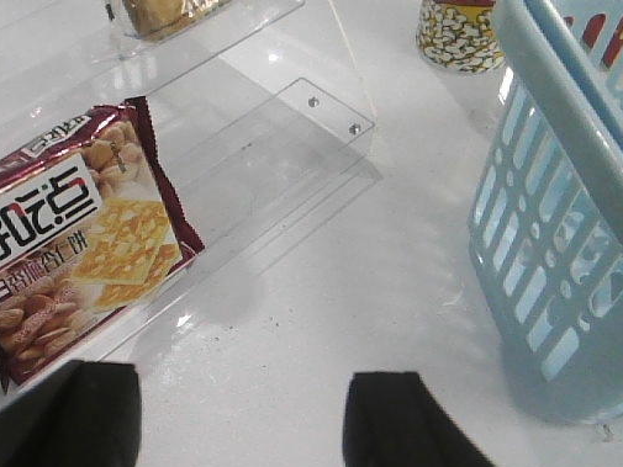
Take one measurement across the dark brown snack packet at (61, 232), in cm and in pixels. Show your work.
Real span: about 11.2 cm
Edge pixels: (8, 157), (118, 312)
Span in pixels = sqrt((118 - 8)^2 + (312 - 157)^2) = 190 px
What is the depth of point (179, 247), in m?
0.395
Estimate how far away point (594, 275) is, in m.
0.284
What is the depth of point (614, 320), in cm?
27.6
